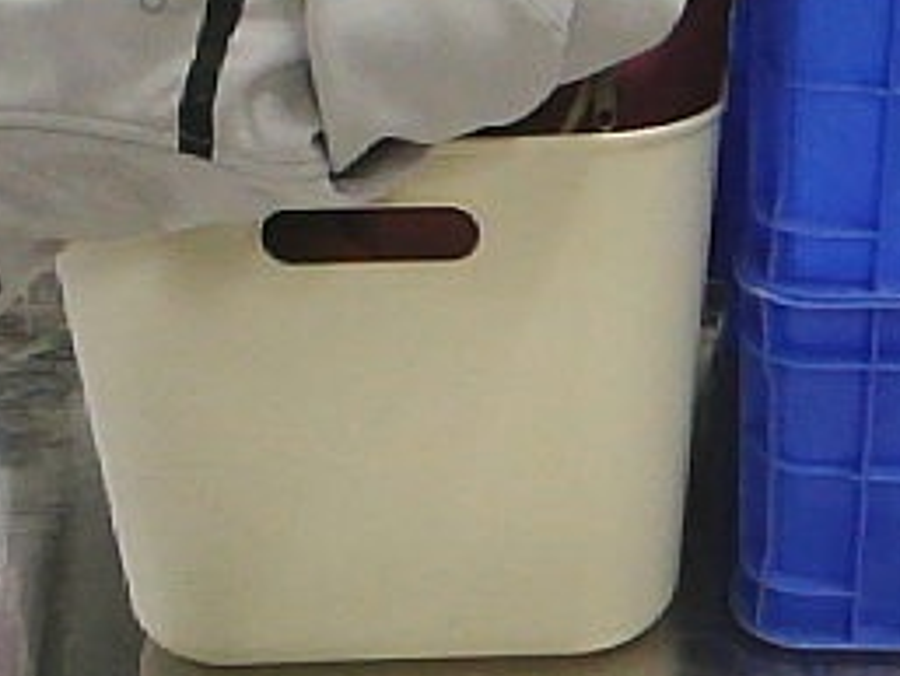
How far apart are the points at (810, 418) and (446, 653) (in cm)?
17.6
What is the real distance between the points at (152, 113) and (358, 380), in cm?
16.6
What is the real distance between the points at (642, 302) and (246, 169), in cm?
18.0
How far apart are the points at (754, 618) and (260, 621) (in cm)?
20.1
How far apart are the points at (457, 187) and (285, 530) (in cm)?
15.7
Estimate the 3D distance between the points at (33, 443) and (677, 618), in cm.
36.4
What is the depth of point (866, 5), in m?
0.595
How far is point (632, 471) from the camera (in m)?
0.667
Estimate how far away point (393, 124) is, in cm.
51.3
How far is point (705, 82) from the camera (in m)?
0.639
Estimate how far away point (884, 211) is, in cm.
62.6
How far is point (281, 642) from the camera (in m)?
0.687
